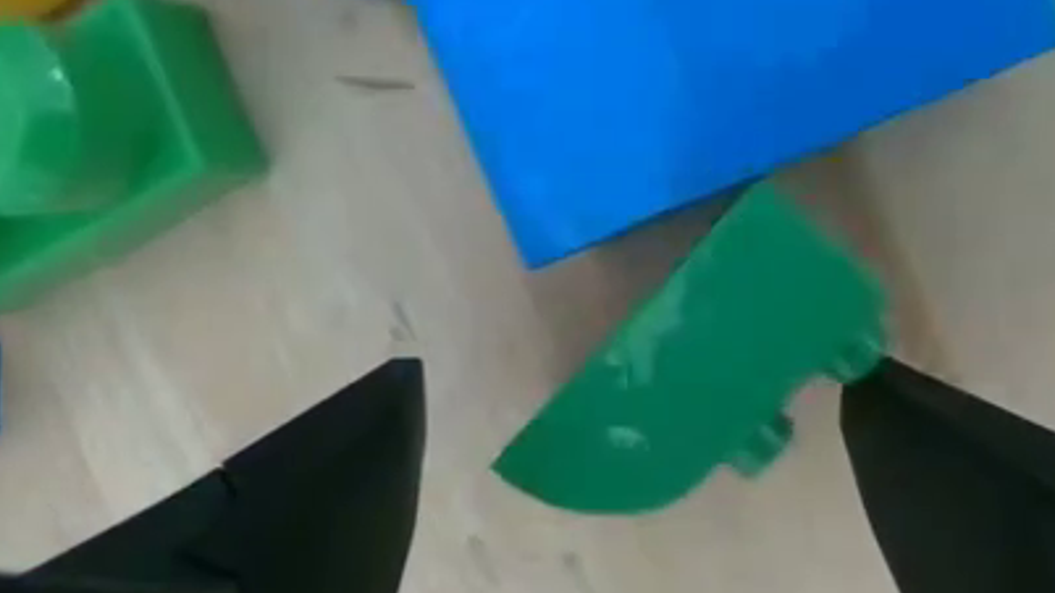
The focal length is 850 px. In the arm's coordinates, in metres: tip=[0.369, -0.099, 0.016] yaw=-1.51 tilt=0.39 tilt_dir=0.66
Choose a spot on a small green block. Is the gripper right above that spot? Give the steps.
Small green block: at (688, 363)
Going straight down, the gripper lands at: (628, 383)
Gap right in the image ≈ 0.007 m
Gap up in the image ≈ 0.003 m
Image right, in the arm's axes = (cos(yaw), sin(yaw)) = (cos(-1.51), sin(-1.51)) = (0.061, -0.998)
Image up, in the arm's axes = (-sin(yaw), cos(yaw)) = (0.998, 0.061)
Move = gap right * image right + gap up * image up = 0.007 * (0.061, -0.998) + 0.003 * (0.998, 0.061) = (0.003, -0.007) m
Target = tip + move = (0.369, -0.099) + (0.003, -0.007) = (0.372, -0.106) m
Length of the move = sqrt(0.003^2 + (-0.007)^2) = 0.008 m
Lined up (within 0.02 m)? 0.008 < 0.02, so yes
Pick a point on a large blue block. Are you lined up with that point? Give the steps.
Large blue block: at (738, 3)
Going straight down, the gripper lands at: (628, 383)
Gap right in the image ≈ 0.014 m
Gap up in the image ≈ 0.046 m
Image right, in the arm's axes = (cos(yaw), sin(yaw)) = (cos(-1.51), sin(-1.51)) = (0.061, -0.998)
Image up, in the arm's axes = (-sin(yaw), cos(yaw)) = (0.998, 0.061)
Move = gap right * image right + gap up * image up = 0.014 * (0.061, -0.998) + 0.046 * (0.998, 0.061) = (0.047, -0.011) m
Target = tip + move = (0.369, -0.099) + (0.047, -0.011) = (0.416, -0.110) m
Length of the move = sqrt(0.047^2 + (-0.011)^2) = 0.048 m
Lined up (within 0.02 m)? 0.048 >= 0.02, so no
